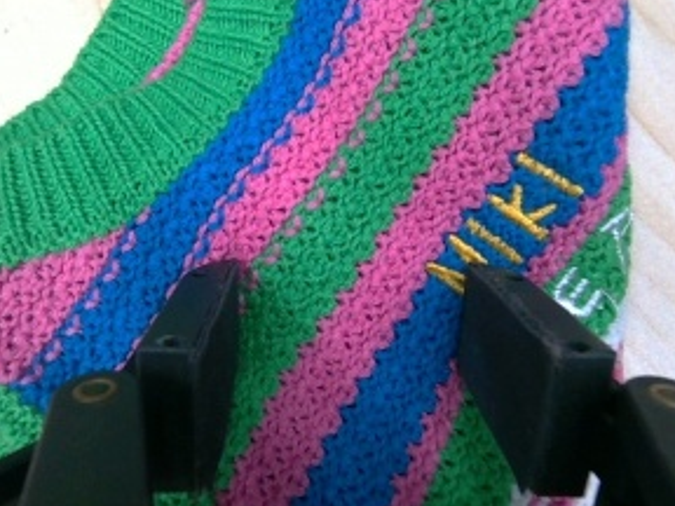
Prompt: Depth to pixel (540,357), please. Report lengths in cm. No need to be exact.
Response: I'd estimate 7 centimeters.

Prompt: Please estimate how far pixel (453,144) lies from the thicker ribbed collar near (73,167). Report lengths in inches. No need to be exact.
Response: Estimated: 3 inches.

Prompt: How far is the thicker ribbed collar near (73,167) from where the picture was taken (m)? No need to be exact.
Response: About 0.09 meters.

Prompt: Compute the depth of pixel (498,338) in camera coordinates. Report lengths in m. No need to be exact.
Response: Depth: 0.08 meters.

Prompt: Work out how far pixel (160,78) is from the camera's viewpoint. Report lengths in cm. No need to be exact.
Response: Approximately 10 centimeters.

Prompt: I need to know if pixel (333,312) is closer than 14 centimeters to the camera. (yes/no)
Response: yes

